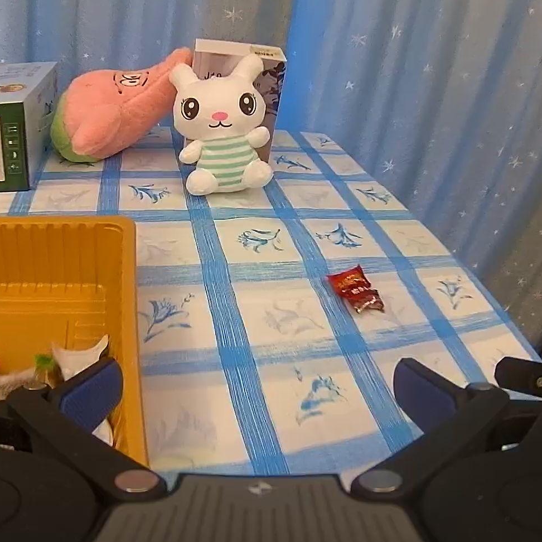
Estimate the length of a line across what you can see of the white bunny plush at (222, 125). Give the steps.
True size ≈ 11.3 cm
Edge pixels: (177, 130), (261, 121)
Size in the image = sqrt((261 - 177)^2 + (130 - 121)^2) = 84 px
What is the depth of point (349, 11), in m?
0.703
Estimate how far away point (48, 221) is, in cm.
35.9
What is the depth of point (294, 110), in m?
0.832
